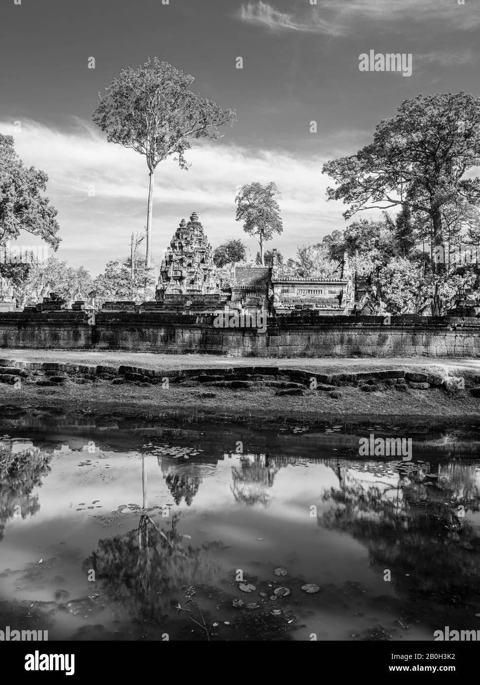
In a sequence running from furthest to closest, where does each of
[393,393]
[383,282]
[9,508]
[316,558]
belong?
[383,282] → [393,393] → [9,508] → [316,558]

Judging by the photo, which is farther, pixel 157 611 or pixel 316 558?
pixel 316 558

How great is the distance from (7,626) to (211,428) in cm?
528

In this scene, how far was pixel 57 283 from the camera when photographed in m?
56.6

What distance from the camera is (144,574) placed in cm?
320

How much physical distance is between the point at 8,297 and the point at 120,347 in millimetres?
22489

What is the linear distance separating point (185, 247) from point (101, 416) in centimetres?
3492

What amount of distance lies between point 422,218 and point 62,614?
27.3 metres

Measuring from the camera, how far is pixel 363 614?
282 cm

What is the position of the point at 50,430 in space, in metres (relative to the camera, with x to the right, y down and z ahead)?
(-3.05, 1.42, 7.59)

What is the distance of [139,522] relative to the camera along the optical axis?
13.2 ft

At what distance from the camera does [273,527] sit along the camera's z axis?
4.02 metres

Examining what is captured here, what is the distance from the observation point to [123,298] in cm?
3206

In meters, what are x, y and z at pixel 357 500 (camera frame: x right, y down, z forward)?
(1.15, 1.55, 4.63)

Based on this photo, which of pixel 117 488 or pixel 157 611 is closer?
pixel 157 611

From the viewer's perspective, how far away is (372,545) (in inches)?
145

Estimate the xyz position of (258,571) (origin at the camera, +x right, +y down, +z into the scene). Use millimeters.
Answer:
(128, 1585, 3270)

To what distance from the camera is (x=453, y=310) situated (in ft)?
44.4

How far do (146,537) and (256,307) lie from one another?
2286cm

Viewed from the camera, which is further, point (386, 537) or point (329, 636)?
point (386, 537)

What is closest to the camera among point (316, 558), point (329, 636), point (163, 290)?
point (329, 636)

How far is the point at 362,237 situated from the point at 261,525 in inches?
1126

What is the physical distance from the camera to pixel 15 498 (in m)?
4.57
